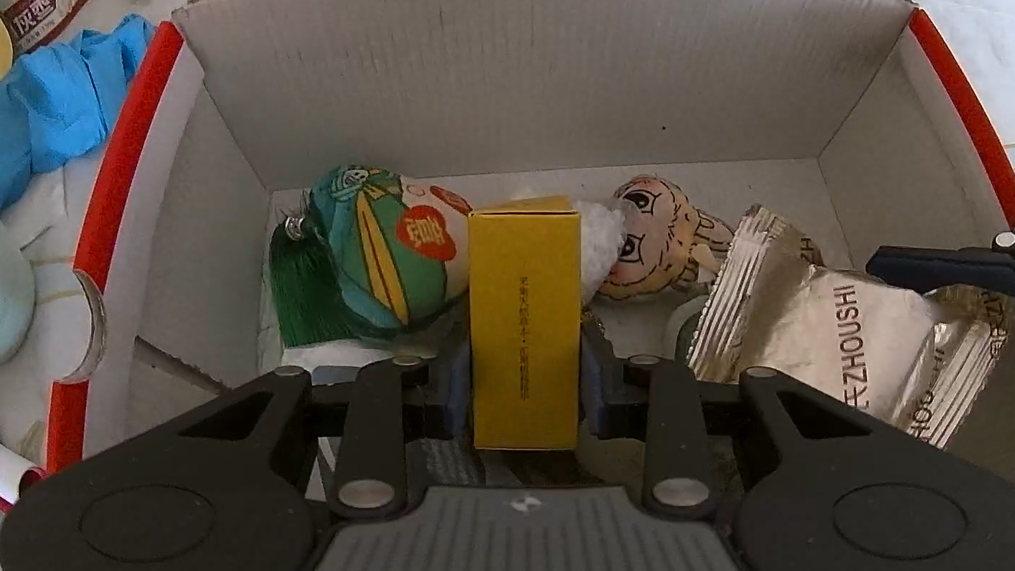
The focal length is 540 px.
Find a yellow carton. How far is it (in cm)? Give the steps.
Location: (523, 318)
Edge pixels: (470, 323), (579, 323)
Span in the image = 579 - 470 = 109 px
True span: about 2.7 cm
Depth = focal length * true span / span in the image = 540 * 2.7 / 109 = 13.4 cm
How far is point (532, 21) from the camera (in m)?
0.17
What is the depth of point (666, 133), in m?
0.23
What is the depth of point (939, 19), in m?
0.34
